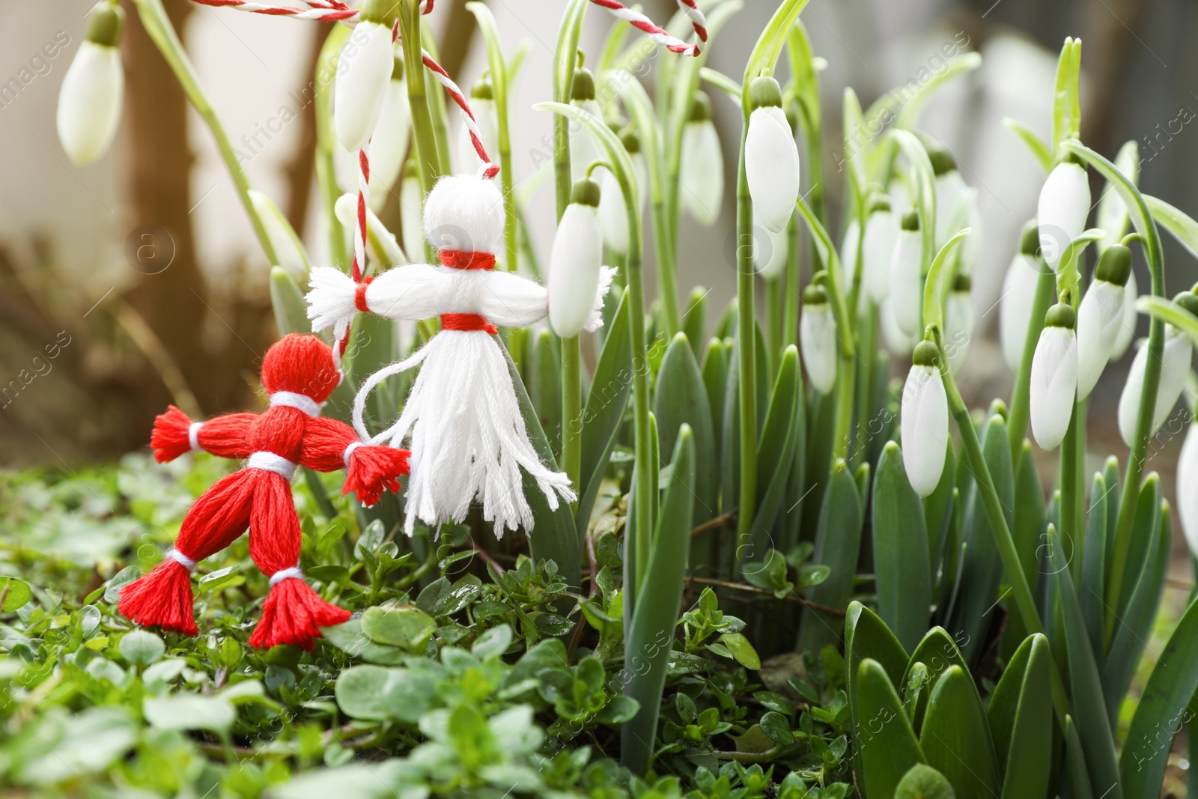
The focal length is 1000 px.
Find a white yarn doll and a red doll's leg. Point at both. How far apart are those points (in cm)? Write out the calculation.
White yarn doll: pixel (455, 363), depth ≈ 15.4 cm
Red doll's leg: pixel (283, 570), depth ≈ 15.7 cm
Difference across the image ≈ 4.2 cm
Depth difference = 15.7 - 15.4 = 0.3 cm
Distance = √(difference across the image² + depth difference²) = √(4.2² + 0.3²) = 4.2 cm
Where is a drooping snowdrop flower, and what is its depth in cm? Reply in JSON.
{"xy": [575, 261], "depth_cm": 14.7}
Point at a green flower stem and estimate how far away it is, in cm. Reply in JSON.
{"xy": [1149, 371], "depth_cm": 16.0}
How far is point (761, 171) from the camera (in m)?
0.15
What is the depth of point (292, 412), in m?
0.16
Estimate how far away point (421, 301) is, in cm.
15.5
